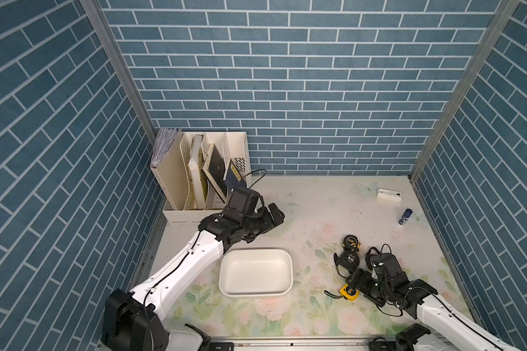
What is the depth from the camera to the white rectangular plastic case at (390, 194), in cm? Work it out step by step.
Physical size ≈ 11.6 cm
Edge pixels: (377, 191), (402, 197)
Apparent size = sqrt((402 - 377)^2 + (197 - 191)^2) = 26 px
Focal length ≈ 250 px
Depth = focal length * physical size / apparent size = 250 * 11.6 / 26 = 111.5 cm
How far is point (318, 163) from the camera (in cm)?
121.0
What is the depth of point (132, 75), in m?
0.894
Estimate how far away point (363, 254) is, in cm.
97.4
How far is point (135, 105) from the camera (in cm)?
94.7
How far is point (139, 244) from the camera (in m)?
0.999
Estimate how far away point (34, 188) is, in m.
0.571
